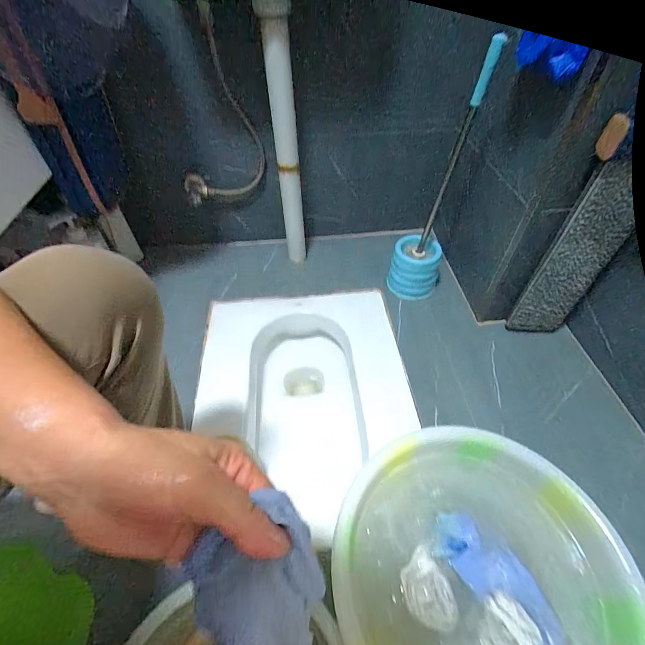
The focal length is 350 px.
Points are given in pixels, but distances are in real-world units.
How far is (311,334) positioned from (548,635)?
0.69m

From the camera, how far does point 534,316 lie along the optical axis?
2.457 feet

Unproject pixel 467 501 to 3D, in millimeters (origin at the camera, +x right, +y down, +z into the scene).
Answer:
(213, 263, 509)

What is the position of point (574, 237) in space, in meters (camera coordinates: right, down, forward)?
(0.434, -0.147, 0.597)

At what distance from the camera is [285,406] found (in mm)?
1039

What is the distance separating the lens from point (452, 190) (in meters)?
0.72

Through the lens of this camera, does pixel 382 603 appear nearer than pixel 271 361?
Yes

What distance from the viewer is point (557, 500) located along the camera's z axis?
490mm

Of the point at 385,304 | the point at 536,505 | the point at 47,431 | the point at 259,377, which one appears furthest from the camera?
the point at 259,377

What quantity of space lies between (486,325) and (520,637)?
56.3 centimetres

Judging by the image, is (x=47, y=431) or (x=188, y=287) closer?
(x=47, y=431)

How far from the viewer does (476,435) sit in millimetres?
536

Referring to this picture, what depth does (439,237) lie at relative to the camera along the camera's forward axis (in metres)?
0.81

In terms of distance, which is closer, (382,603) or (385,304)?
(382,603)

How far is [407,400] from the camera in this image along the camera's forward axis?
98.1cm

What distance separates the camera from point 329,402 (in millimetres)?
1014

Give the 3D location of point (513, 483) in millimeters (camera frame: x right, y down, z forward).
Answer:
(283, 238, 514)

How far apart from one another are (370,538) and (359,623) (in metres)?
0.09

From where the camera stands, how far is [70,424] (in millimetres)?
180

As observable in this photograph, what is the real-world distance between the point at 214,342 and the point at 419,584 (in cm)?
72.6

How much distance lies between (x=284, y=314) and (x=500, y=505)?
0.60 m

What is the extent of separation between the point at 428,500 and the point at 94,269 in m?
0.52

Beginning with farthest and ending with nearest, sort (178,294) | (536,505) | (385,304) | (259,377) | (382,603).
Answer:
(259,377), (385,304), (178,294), (536,505), (382,603)
